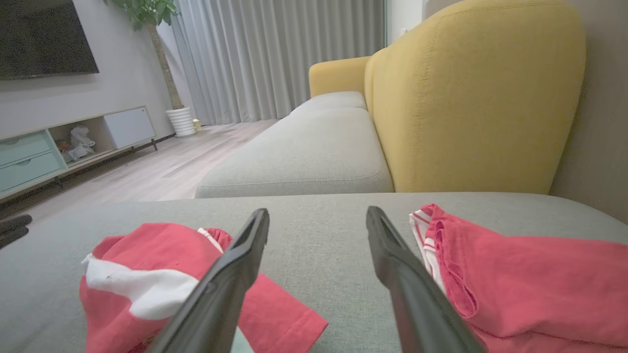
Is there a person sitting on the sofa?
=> No, nobody is there.
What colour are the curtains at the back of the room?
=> Grey
closest to cam between the surface at column 446, row 39 and the garment @ column 147, row 245?
=> Depth-wise, of the surface at column 446, row 39 and the garment @ column 147, row 245, the nearer is the garment @ column 147, row 245.
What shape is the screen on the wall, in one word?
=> Rectangular
What's the distance from my viewpoint to the yellow backrest @ column 466, row 98?
=> In camera coordinates, the yellow backrest @ column 466, row 98 has a depth of 16.8 inches.
